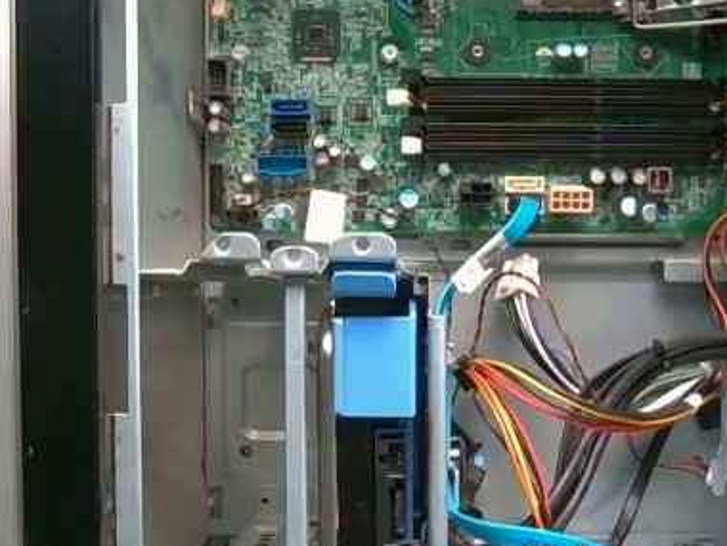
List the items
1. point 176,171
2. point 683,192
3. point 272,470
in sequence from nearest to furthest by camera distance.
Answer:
point 176,171 < point 683,192 < point 272,470

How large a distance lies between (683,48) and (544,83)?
0.065 metres

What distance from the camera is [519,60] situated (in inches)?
13.26

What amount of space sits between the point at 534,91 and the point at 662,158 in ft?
0.210

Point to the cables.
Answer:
(567, 416)

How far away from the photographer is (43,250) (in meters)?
0.185

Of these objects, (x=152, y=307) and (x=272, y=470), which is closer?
(x=152, y=307)

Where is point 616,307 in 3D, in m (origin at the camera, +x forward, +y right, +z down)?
(0.345, 0.118, 0.016)

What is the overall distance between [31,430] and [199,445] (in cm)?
16.1

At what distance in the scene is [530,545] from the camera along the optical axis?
238mm

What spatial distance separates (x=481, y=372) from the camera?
0.303 meters

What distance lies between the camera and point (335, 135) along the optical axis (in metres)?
0.341

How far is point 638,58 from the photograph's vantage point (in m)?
0.333

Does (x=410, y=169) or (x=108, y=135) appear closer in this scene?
(x=108, y=135)

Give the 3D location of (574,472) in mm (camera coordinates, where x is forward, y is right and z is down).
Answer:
(283, 81, 77)

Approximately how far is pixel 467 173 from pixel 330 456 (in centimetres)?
17.1

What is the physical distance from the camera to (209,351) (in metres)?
0.357

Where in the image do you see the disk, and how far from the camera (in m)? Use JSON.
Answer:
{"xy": [377, 366], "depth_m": 0.197}

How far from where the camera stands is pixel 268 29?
1.126 feet
